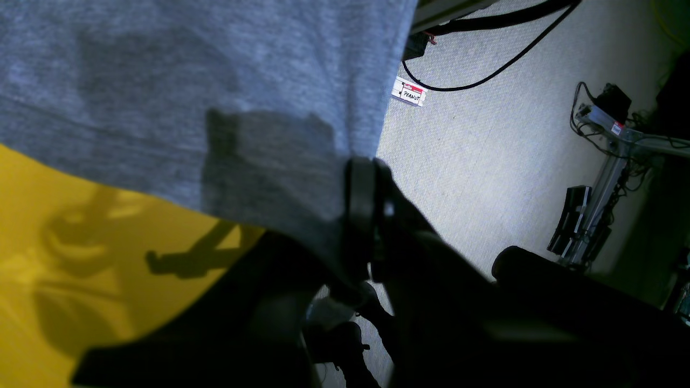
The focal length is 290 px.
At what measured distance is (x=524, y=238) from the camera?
161.5 cm

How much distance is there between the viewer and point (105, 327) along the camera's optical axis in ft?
0.589

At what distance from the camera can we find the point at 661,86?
1.574 meters

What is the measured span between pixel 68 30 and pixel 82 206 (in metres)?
0.088

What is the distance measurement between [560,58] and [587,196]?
0.815 metres

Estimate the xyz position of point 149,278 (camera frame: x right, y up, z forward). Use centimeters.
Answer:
(-12.4, -5.0, 18.0)

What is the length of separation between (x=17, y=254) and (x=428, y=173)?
123.4cm

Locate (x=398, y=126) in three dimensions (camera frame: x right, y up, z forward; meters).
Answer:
(0.185, 0.275, 1.146)

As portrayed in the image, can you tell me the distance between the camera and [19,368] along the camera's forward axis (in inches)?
6.65

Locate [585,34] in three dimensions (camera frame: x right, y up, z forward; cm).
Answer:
(105.2, 73.0, 129.5)

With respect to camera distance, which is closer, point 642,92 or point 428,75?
point 428,75

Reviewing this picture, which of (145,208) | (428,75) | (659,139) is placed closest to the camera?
(145,208)

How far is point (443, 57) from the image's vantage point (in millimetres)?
1113

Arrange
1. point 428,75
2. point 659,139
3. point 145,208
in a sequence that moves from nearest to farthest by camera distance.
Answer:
point 145,208 → point 428,75 → point 659,139

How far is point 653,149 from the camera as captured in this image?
1576 millimetres

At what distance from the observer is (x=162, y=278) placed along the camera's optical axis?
18.2cm

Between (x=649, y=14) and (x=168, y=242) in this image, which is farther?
(x=649, y=14)

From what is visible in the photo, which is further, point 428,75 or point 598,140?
point 598,140

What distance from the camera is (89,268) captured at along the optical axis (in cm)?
16.6

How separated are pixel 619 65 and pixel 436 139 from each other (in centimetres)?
107.4

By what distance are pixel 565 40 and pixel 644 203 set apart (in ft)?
4.355

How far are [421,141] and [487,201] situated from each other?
0.507 meters

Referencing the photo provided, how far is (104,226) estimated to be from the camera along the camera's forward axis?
16.3 cm
